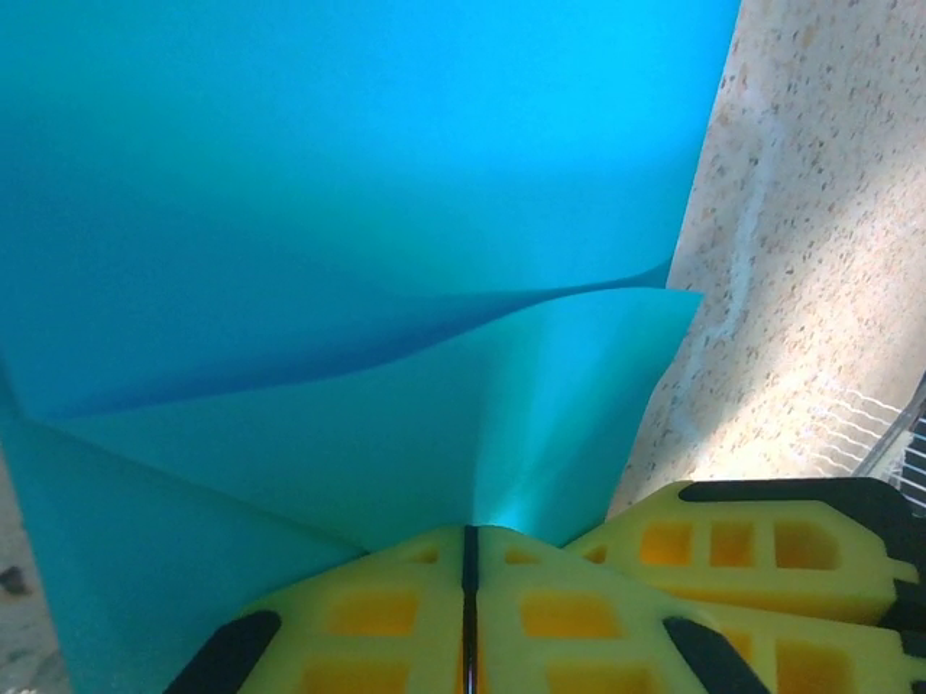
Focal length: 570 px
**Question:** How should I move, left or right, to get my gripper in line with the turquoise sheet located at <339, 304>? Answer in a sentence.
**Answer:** With the gripper as reference, the turquoise sheet located at <339, 304> sits to the left.

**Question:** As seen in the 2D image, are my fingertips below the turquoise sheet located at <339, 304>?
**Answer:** Yes.

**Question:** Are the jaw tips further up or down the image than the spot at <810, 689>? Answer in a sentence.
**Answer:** The jaw tips are further up in the image.

